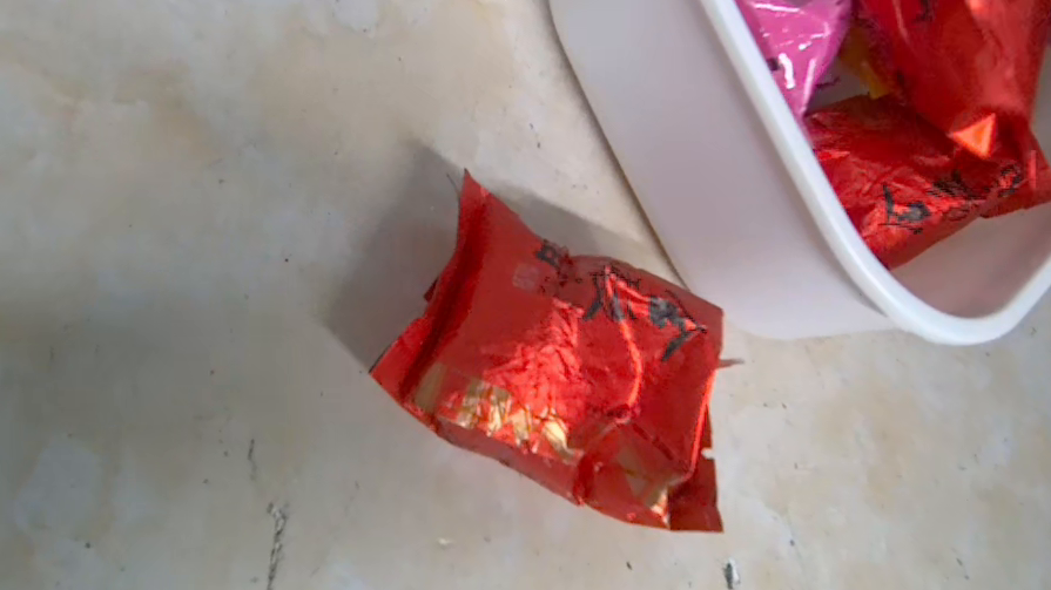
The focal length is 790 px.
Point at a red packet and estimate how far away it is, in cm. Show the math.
Position in the image: (557, 359)
Edges: (429, 292), (708, 429)
Size in pixels = √((708 − 429)² + (429 − 292)²) = 311 px
Real size ≈ 7.0 cm
Depth = focal length × real size / size in pixels = 790 × 7.0 / 311 = 17.8 cm
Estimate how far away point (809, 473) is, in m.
0.24
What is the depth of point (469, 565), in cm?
18.6
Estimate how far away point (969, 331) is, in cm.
18.4
